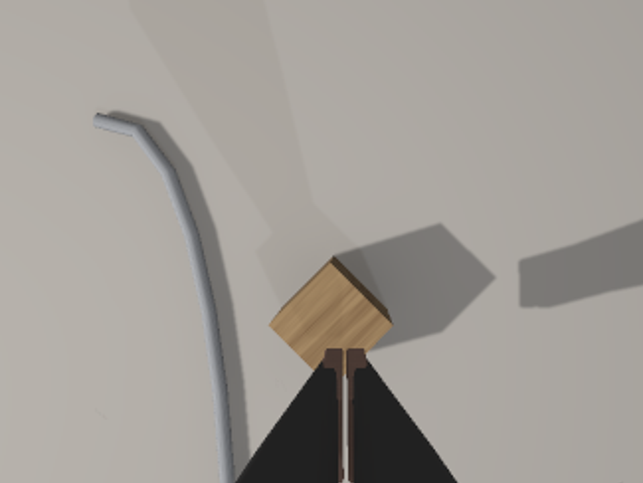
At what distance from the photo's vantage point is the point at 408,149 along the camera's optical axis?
0.176 meters

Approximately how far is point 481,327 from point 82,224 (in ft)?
0.529

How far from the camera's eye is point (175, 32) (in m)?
0.180

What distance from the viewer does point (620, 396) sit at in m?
0.176

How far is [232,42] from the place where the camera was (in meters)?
0.179

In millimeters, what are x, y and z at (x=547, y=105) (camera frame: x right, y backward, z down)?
(86, -172, -52)

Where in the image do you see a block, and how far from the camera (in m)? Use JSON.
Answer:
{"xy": [331, 315], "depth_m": 0.153}

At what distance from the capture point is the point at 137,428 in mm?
190

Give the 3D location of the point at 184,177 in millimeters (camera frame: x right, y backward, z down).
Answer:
(-53, -183, -26)

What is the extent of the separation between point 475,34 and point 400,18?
0.097ft

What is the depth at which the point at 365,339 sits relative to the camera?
0.501ft

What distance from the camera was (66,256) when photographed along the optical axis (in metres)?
0.188

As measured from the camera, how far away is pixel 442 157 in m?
0.176
